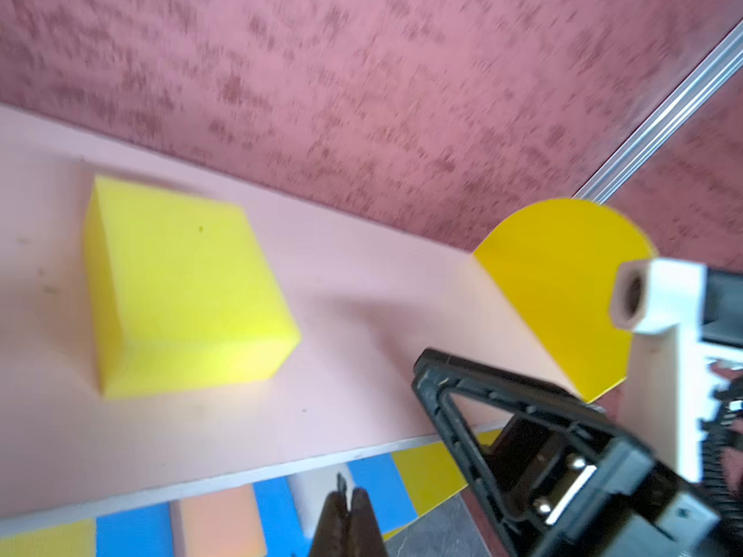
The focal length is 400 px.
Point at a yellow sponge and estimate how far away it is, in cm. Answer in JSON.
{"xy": [194, 321], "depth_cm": 14.7}
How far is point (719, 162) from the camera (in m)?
0.594
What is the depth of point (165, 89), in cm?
32.3
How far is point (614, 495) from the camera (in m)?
0.152
